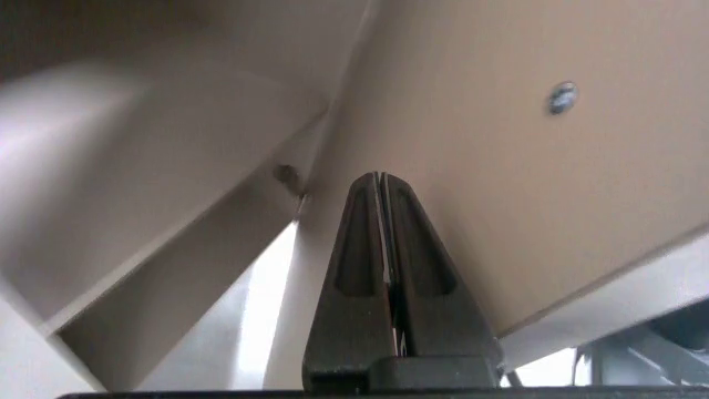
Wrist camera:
Operator: Say how far pixel x=277, y=188 is from pixel x=324, y=52. Report lengths in meters. Digits only.
Robot: 0.254
Operator: Taking 0.2 m as the threshold, is pixel x=285, y=75 beyond it from the camera? Return a boolean.
Robot: true
Operator: Say the depth of pixel x=324, y=52. Report lengths in meters. Digits only.
Robot: 0.438
Operator: Depth estimate for pixel x=212, y=377, please. Report lengths in meters. Digits only.
Robot: 0.606
Operator: Estimate how far from the lens pixel x=261, y=341 is. Report lengths in meters. Digits only.
Robot: 0.660
Operator: Give the depth of pixel x=277, y=188 relative to the camera. Report lengths in meters. Digits only.
Robot: 0.615
Operator: how far is pixel x=212, y=377 from pixel x=316, y=23 in real life
Report lengths in meters. Digits only.
Robot: 0.567
Operator: So how far away from us is pixel x=316, y=23 in this picture? Report lengths in meters. Digits only.
Robot: 0.413
